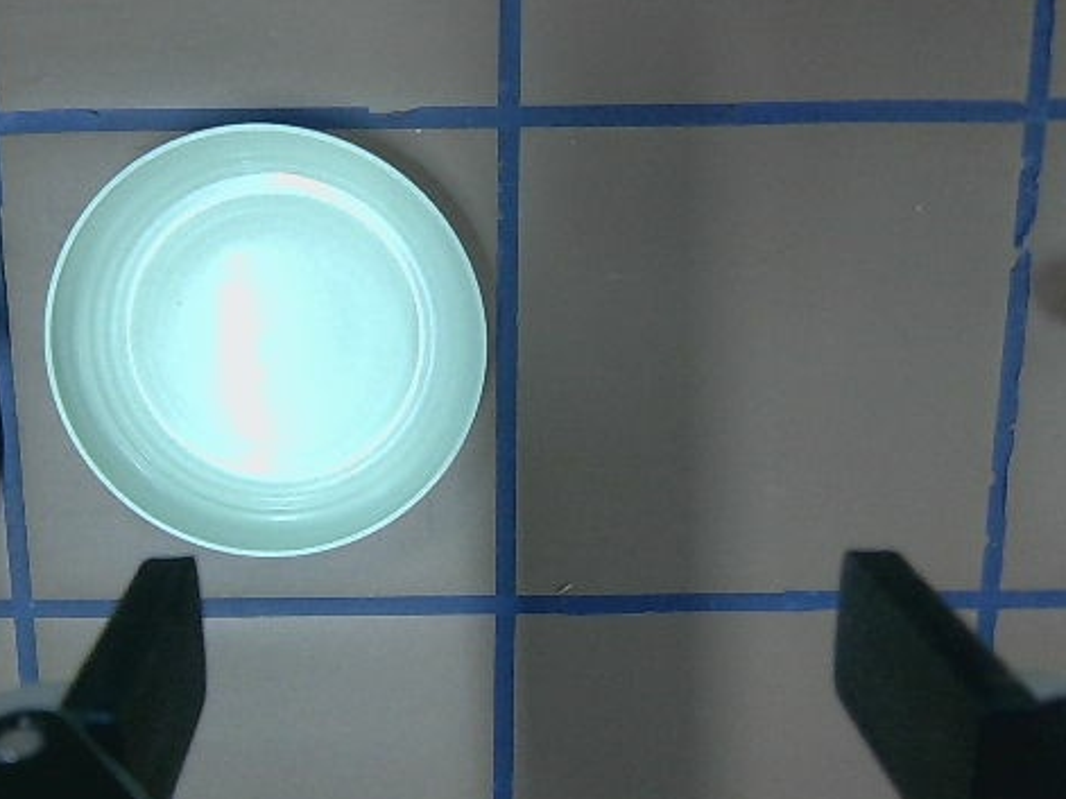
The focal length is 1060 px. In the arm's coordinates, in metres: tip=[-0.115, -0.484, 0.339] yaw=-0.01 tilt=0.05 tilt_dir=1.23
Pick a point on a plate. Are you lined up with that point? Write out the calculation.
Plate: at (270, 336)
Going straight down, the gripper lands at: (471, 296)
Offset right in the image ≈ -0.094 m
Offset up in the image ≈ -0.020 m
Image right, in the arm's axes = (cos(yaw), sin(yaw)) = (cos(-0.01), sin(-0.01)) = (1.000, -0.010)
Image up, in the arm's axes = (-sin(yaw), cos(yaw)) = (0.010, 1.000)
Move = offset right · image right + offset up · image up = -0.094 · (1.000, -0.010) + (-0.020) · (0.010, 1.000) = (-0.094, -0.019) m
Target = tip + move = (-0.115, -0.484) + (-0.094, -0.019) = (-0.209, -0.503) m
Distance to move = √((-0.094)² + (-0.019)²) = 0.096 m
Lined up (within 0.02 m)? 0.096 ≥ 0.02, so no
